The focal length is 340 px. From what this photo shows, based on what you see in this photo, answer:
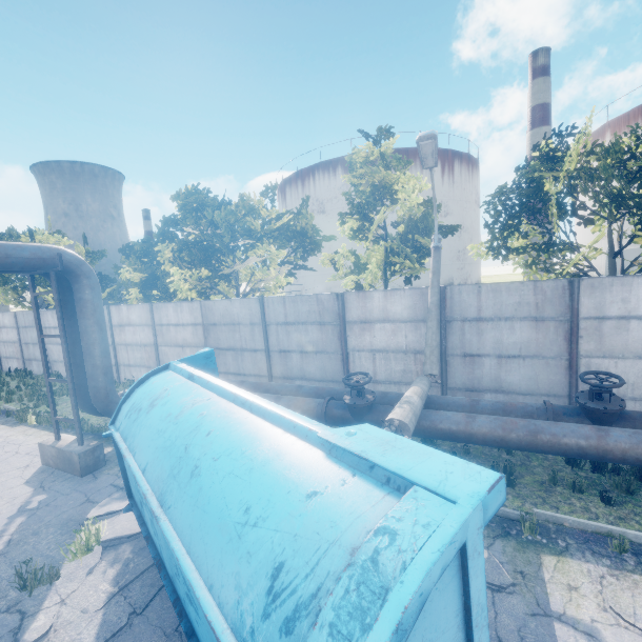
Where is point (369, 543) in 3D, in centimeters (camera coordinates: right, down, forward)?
(25, 116, 175)

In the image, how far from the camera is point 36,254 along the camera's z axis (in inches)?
280

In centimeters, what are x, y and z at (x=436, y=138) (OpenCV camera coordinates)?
(270, -429, 800)

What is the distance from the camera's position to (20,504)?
6783 mm

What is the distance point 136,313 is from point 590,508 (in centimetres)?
1587

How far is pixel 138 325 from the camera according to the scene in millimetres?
14686

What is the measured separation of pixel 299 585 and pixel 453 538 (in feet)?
2.97

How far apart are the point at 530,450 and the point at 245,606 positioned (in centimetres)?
589

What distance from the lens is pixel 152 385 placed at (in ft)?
18.1

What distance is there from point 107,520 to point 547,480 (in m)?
8.25

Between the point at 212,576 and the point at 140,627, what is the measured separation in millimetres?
2998

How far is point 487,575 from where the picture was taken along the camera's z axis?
4.50 m

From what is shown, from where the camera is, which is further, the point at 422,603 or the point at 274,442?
the point at 274,442

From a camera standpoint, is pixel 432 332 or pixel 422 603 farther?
pixel 432 332

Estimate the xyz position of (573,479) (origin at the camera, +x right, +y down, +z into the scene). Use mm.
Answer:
(4543, 2857, 6143)

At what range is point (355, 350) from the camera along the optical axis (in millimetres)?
10476

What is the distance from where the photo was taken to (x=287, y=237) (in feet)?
51.1

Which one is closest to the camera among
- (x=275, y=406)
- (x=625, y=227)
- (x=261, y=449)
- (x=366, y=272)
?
(x=261, y=449)

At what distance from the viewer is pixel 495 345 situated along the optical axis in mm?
8812

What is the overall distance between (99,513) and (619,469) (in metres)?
9.88

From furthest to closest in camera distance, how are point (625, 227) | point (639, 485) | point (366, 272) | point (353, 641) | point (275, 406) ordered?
1. point (625, 227)
2. point (366, 272)
3. point (639, 485)
4. point (275, 406)
5. point (353, 641)

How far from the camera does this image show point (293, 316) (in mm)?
11111

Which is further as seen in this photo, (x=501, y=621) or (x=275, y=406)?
(x=501, y=621)
